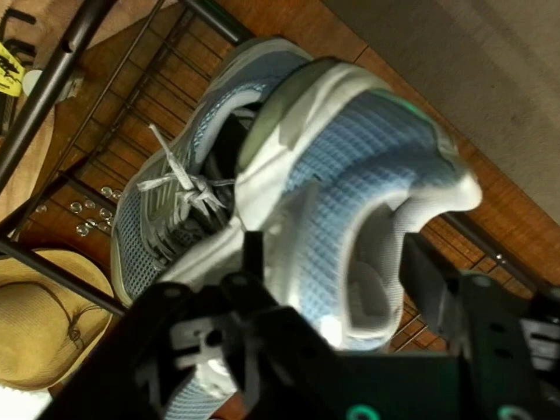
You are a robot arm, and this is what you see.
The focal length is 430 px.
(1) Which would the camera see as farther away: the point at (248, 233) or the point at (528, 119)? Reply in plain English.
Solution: I think the point at (528, 119).
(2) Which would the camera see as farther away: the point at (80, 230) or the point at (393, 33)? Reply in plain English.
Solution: I think the point at (393, 33).
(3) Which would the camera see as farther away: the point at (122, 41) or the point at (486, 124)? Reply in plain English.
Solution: I think the point at (486, 124).
